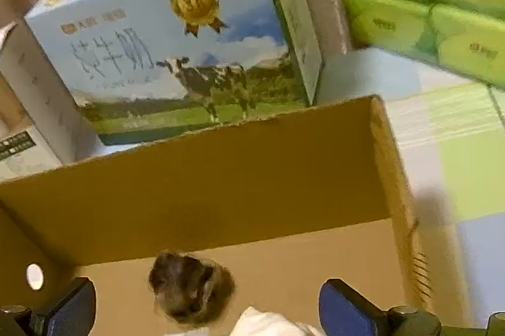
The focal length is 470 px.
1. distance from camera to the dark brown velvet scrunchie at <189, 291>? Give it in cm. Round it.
It's roughly 35 cm from the lens.
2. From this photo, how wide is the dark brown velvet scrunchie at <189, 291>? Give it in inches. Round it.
About 3 in.
